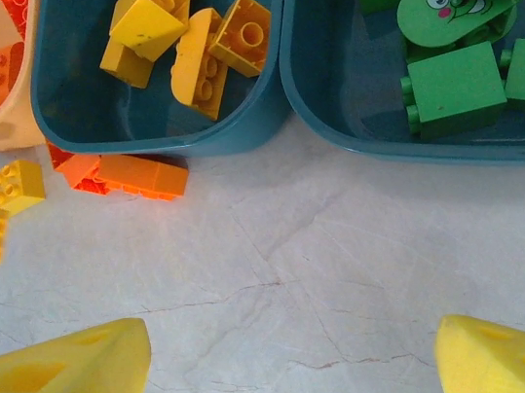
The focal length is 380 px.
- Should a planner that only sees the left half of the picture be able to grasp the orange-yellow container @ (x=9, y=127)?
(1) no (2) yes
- (2) yes
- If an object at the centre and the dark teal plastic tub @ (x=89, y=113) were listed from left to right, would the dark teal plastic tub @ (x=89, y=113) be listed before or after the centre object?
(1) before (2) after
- (1) before
